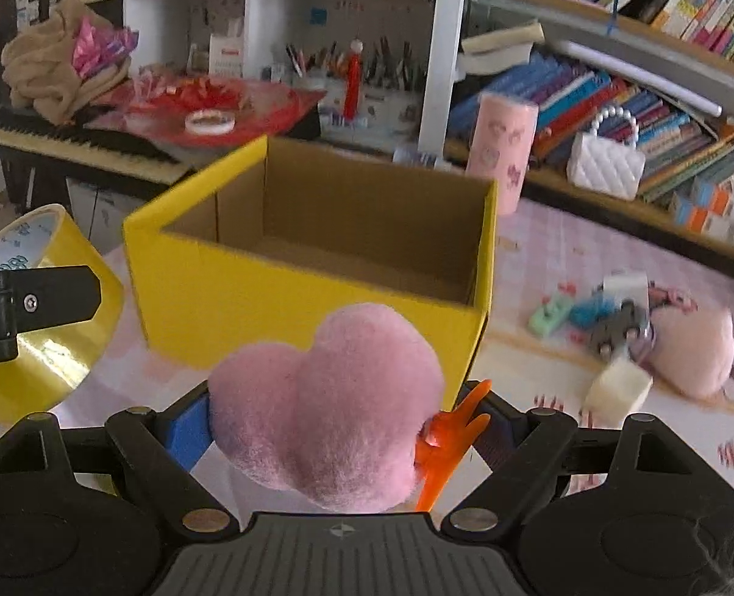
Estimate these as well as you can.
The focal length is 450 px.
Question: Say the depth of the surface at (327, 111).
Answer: 847 millimetres

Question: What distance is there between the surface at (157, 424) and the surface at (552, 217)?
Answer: 665 millimetres

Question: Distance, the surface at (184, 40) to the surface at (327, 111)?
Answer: 600 millimetres

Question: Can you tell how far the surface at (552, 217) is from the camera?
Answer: 650 millimetres

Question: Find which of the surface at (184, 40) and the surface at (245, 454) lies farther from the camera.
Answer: the surface at (184, 40)

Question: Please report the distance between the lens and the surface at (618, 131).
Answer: 629 millimetres

